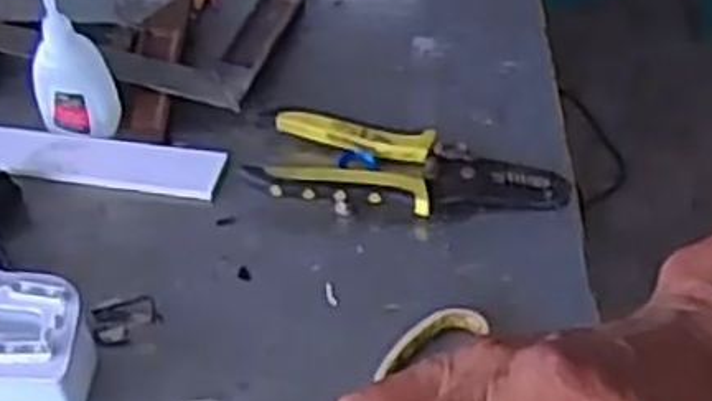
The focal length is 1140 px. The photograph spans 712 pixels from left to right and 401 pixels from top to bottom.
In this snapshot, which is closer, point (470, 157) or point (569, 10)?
point (470, 157)

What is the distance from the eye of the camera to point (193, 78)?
0.663m

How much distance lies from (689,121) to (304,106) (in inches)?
45.25

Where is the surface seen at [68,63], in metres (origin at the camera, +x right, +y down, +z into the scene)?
(-0.155, -0.074, 0.621)

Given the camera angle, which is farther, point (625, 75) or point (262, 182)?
point (625, 75)

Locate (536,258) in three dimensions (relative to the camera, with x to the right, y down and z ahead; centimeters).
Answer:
(9.5, 3.0, 59.8)

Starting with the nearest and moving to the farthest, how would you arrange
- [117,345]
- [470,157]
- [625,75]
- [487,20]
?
[117,345] → [470,157] → [487,20] → [625,75]

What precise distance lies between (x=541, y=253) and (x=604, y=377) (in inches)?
13.02

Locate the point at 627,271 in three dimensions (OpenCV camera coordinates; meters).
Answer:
(0.351, 0.092, 1.470)

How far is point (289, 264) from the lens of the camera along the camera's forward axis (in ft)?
1.975

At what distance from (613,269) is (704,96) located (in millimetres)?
382

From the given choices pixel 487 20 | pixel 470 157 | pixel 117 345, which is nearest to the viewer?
pixel 117 345

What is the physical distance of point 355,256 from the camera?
1.983ft

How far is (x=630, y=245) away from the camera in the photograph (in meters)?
1.489

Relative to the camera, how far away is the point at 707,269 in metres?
0.334

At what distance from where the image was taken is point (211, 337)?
57.3 cm

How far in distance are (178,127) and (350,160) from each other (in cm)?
10.2

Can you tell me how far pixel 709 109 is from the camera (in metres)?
1.680

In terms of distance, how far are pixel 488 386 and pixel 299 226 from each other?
344mm

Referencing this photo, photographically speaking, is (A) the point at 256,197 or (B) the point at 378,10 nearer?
(A) the point at 256,197

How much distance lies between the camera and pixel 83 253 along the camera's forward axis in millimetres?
606

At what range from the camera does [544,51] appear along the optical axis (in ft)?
2.274

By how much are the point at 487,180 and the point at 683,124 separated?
1.126m
